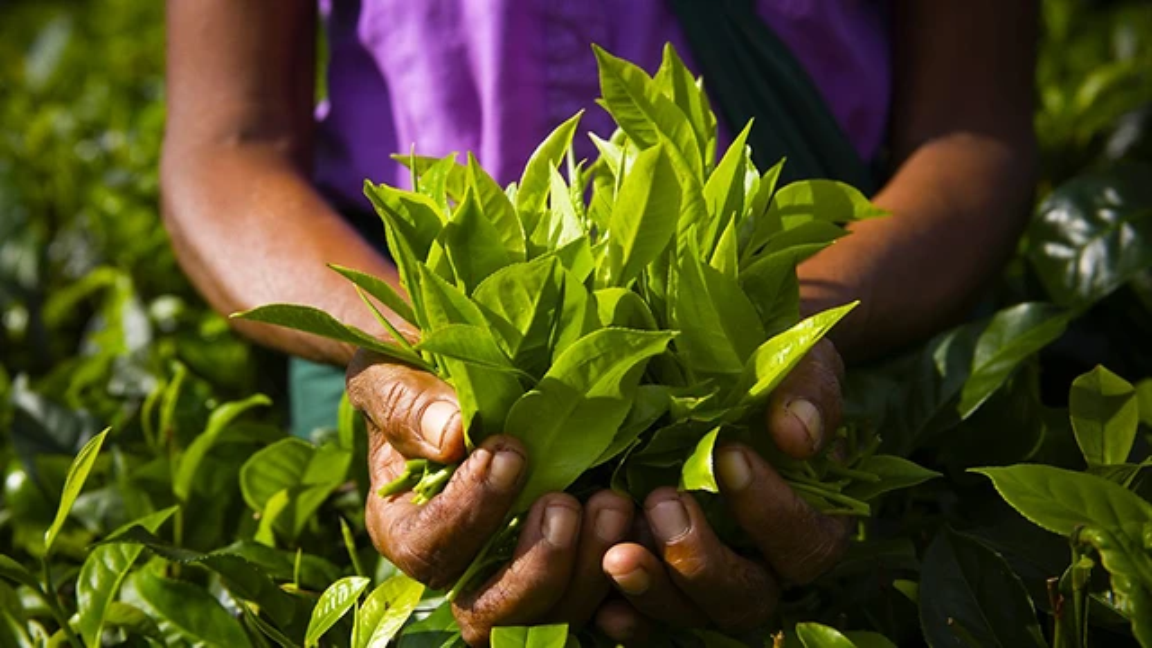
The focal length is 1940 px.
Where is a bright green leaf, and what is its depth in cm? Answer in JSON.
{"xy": [74, 486], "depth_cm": 56.5}
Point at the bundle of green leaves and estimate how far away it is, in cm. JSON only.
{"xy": [618, 301], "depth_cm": 52.7}
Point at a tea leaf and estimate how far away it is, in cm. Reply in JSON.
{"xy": [326, 328], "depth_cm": 52.4}
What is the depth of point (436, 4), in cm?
73.2
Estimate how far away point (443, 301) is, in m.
0.515
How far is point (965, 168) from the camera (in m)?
0.732
